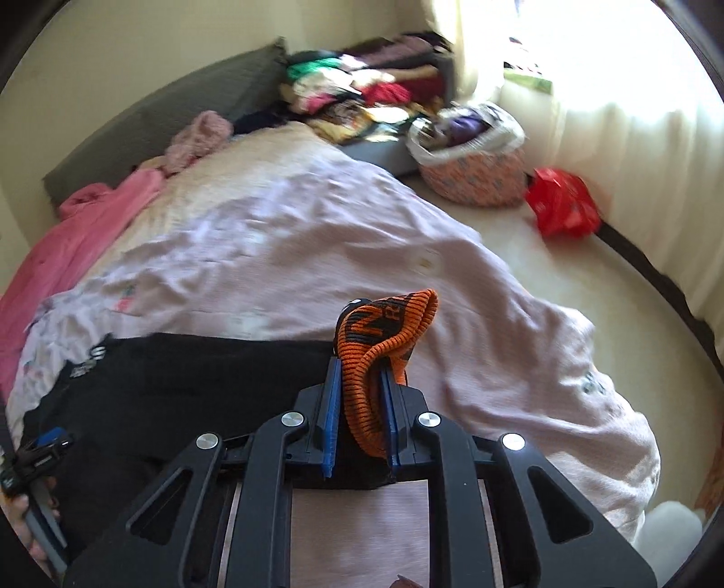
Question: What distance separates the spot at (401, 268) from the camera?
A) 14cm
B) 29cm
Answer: B

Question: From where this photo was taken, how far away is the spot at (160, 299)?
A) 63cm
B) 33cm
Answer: B

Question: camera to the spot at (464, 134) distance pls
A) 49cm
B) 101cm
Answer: B

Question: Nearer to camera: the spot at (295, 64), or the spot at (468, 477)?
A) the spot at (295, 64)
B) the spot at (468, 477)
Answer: B

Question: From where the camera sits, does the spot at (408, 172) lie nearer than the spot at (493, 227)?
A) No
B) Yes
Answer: A

